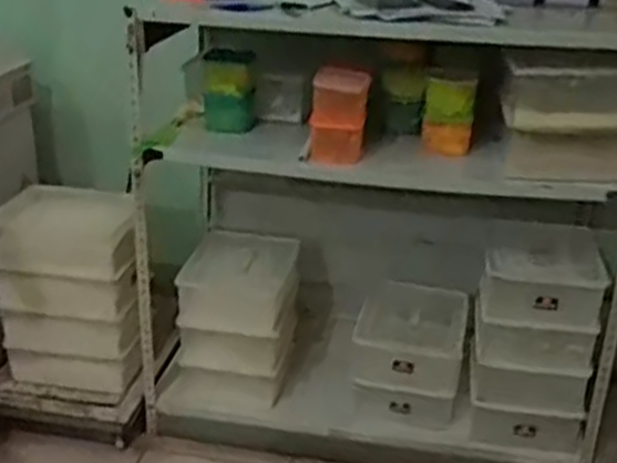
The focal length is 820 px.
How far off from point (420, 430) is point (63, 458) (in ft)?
3.084

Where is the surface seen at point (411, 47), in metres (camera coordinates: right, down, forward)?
(0.223, -0.400, 1.786)

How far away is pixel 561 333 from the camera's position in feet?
6.342

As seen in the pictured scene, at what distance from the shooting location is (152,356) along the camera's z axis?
212.9 centimetres

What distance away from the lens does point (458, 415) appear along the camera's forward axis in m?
2.103

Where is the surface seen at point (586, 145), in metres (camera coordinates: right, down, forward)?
(0.609, -0.188, 1.809)

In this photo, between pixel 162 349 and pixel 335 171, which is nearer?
pixel 335 171

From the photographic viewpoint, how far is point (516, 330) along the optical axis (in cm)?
193.6

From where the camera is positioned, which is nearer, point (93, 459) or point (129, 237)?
point (129, 237)

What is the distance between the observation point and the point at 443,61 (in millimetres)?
1806

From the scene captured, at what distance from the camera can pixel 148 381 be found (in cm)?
214.5

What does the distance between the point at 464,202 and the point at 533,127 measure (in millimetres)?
290

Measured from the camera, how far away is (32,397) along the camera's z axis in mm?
2168

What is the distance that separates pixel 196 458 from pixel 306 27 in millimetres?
1156

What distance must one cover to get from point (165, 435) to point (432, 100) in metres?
1.109

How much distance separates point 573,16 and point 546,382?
2.890 feet

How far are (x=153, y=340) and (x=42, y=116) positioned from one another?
761 mm

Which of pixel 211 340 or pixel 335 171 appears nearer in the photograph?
pixel 335 171

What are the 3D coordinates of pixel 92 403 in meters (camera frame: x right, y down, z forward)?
(-0.570, 0.455, 2.160)

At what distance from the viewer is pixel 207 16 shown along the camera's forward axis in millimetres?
2008

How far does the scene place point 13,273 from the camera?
209.7cm
